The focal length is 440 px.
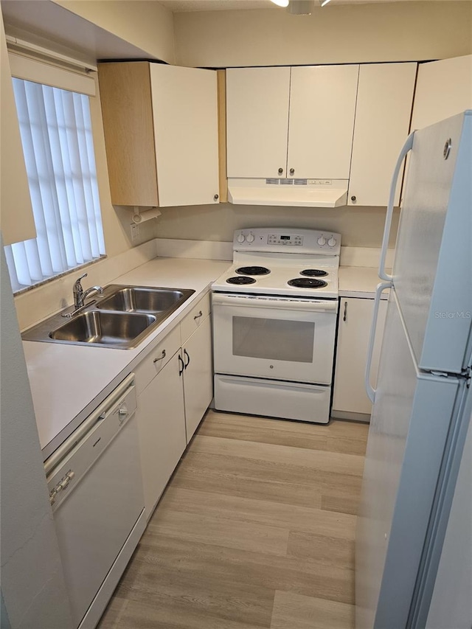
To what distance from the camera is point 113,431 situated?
1.54 m

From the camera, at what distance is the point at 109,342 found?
2201 mm

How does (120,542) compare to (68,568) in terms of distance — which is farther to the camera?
(120,542)

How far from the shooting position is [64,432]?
48.9 inches

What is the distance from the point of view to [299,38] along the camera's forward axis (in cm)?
255

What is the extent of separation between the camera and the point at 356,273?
288 centimetres

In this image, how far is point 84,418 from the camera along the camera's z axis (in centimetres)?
135

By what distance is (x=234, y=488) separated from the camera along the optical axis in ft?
7.52

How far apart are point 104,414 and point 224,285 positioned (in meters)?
1.34

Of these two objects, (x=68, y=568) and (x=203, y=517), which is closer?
(x=68, y=568)

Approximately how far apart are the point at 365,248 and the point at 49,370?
2.22 metres

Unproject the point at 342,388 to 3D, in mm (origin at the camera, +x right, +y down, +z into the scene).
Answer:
(674, 471, 2754)

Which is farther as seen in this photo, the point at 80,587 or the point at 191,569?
the point at 191,569

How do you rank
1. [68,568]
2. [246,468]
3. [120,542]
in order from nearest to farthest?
[68,568], [120,542], [246,468]

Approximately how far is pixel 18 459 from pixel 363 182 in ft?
7.75

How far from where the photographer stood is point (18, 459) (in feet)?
3.17

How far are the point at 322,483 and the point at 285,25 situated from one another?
103 inches

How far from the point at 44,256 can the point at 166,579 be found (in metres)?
1.53

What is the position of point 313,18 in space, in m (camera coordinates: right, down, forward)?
(0.45, -1.70, 2.50)

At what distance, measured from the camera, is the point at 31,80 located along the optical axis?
184 cm

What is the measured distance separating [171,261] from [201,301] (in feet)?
2.62

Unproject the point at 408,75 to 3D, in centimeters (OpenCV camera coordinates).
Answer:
(95, -132, 240)

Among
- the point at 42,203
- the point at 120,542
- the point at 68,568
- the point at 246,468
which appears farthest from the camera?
the point at 246,468
